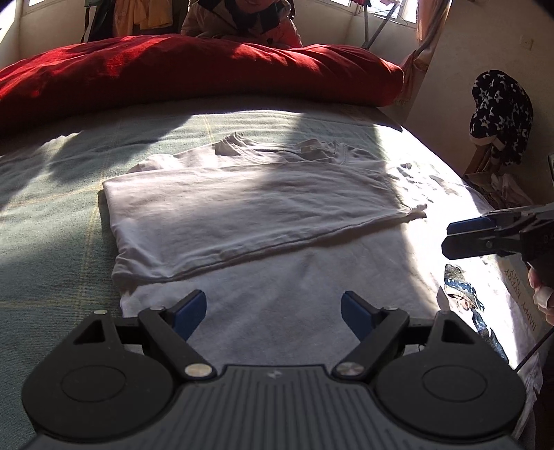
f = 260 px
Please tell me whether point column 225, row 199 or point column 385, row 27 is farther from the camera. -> Point column 385, row 27.
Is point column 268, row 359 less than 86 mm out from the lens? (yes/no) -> No.
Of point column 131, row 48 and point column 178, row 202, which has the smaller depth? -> Point column 178, row 202.
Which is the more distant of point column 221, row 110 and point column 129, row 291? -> Point column 221, row 110.
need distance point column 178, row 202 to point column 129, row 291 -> 111 mm.
